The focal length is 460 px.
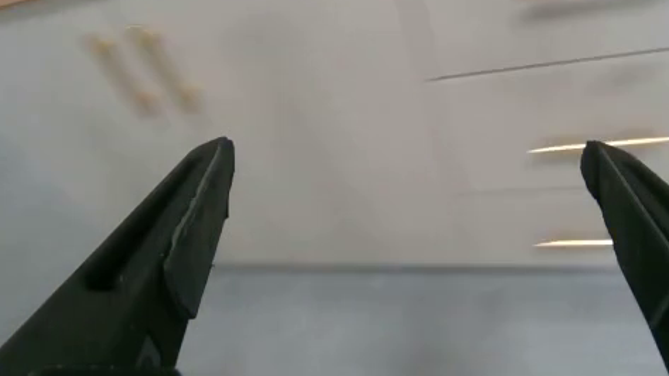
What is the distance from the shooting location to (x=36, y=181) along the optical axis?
38.21 inches

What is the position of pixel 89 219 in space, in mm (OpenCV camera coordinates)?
(-531, 68, 1065)

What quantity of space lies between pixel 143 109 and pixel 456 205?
0.51 metres

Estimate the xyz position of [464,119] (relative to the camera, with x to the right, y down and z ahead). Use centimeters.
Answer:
(17.0, -9.0, 59.0)

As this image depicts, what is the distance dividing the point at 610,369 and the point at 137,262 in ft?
2.79

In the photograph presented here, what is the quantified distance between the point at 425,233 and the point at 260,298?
45.1cm

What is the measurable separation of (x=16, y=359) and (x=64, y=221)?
1.08 meters

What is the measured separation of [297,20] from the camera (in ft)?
1.76

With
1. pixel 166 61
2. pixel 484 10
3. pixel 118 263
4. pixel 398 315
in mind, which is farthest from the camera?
pixel 398 315

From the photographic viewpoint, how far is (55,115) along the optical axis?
0.80 metres

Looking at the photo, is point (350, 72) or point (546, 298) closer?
point (350, 72)

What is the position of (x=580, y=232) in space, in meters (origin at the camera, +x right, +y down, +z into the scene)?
(0.394, 0.072, 0.711)

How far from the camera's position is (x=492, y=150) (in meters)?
0.62

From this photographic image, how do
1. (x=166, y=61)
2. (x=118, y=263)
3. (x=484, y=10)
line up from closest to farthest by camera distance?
(x=118, y=263) → (x=484, y=10) → (x=166, y=61)

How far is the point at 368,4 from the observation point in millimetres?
496

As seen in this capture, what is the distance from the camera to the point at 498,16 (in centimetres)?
46.9

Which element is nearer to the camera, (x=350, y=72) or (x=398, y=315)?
(x=350, y=72)

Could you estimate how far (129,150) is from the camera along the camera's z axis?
829mm

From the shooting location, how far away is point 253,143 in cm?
73.4

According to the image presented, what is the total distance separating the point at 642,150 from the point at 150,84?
677 millimetres

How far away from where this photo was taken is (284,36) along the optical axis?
0.56m

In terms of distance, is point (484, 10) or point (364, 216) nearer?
point (484, 10)

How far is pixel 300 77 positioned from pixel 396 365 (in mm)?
566
